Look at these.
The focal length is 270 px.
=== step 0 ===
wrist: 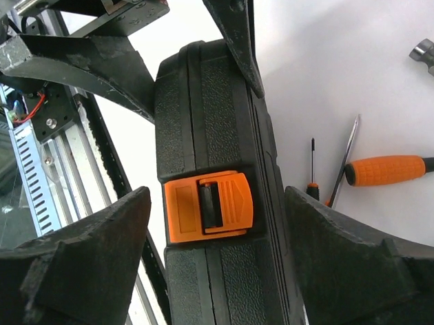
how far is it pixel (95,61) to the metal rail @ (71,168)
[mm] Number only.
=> 260
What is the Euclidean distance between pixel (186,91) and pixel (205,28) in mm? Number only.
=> 216
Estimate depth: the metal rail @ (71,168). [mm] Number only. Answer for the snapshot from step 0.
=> 367
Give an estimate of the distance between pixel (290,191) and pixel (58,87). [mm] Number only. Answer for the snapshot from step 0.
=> 383
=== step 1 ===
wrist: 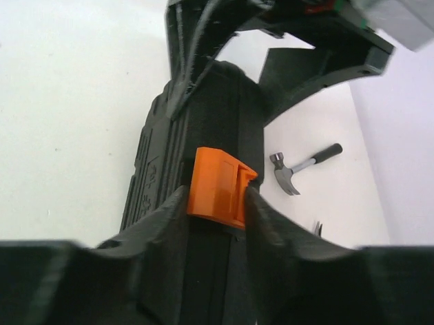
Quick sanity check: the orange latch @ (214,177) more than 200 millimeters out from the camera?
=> Nope.
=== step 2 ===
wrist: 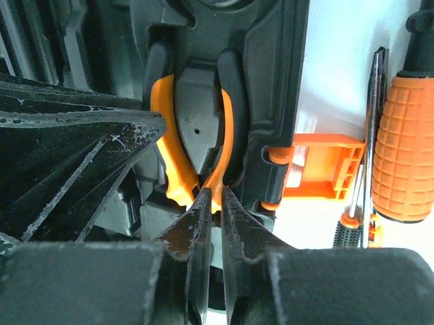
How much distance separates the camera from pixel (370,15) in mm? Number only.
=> 110
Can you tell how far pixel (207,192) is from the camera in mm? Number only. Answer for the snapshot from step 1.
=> 139
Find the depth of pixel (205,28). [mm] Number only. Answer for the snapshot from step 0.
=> 348
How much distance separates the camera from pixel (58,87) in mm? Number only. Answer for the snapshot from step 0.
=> 385
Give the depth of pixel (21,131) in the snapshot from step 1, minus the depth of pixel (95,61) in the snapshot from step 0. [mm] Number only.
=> 87
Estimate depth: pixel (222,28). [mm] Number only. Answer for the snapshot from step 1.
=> 140
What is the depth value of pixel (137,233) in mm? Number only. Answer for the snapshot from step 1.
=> 85
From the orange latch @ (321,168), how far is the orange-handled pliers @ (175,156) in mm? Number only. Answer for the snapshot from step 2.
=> 83
